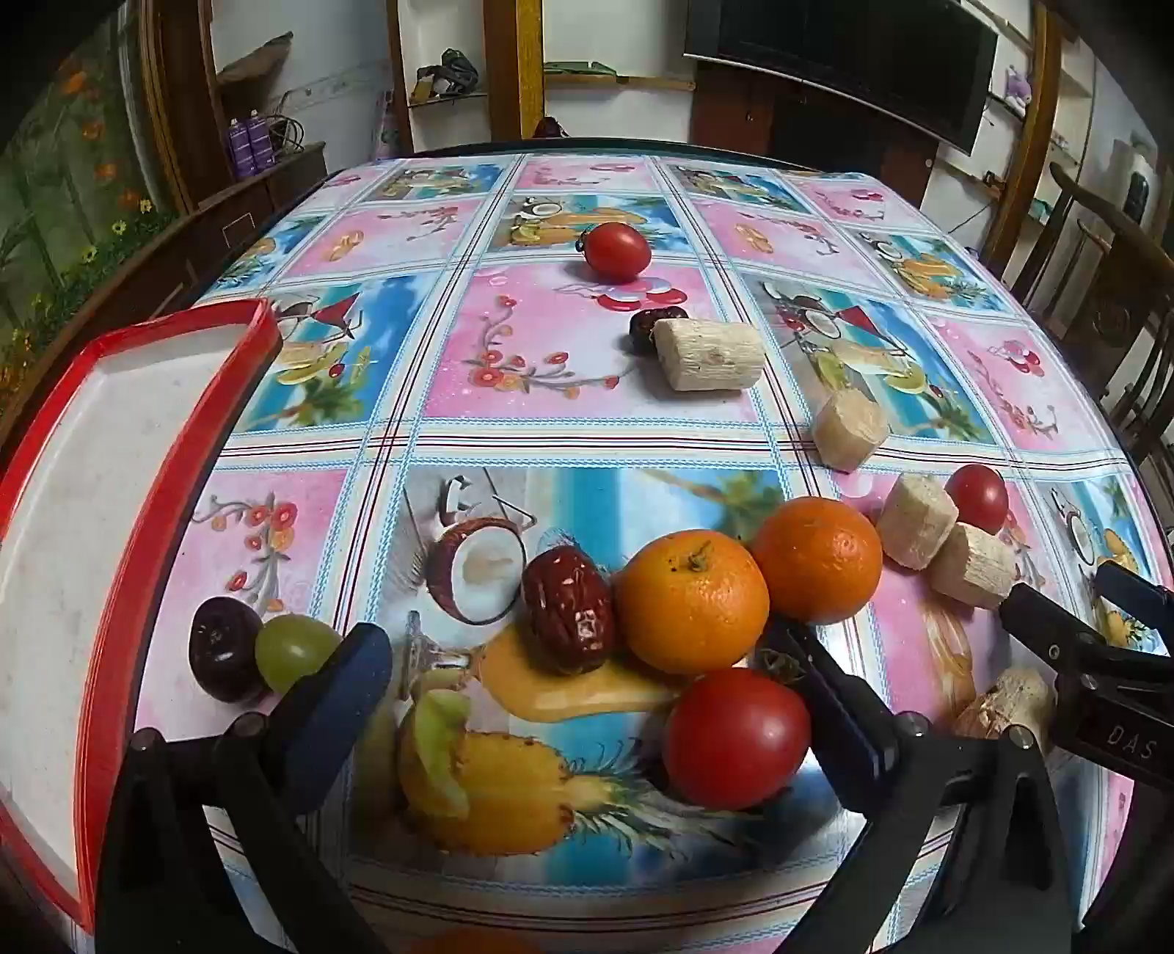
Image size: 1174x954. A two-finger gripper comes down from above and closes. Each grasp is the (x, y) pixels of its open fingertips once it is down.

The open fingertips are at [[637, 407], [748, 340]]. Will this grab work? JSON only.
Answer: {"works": true}

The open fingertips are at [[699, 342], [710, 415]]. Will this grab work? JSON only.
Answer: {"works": true}

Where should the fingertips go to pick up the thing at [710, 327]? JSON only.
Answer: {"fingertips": [[634, 378], [773, 372]]}

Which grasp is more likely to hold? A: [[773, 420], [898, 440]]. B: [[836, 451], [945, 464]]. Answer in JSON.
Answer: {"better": "A", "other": "finger_hits_object"}

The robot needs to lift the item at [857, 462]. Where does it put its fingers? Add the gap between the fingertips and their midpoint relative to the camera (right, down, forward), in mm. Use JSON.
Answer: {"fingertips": [[765, 454], [905, 430]], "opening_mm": 76, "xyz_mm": [98, -21, 148]}

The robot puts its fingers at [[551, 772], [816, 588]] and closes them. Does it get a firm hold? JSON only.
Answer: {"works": false, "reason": "blocked"}

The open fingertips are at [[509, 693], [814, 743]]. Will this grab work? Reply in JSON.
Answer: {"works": true}

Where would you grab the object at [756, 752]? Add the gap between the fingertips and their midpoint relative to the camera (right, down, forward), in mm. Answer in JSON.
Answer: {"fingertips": [[551, 539], [802, 769]], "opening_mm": 90, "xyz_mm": [22, 39, 104]}

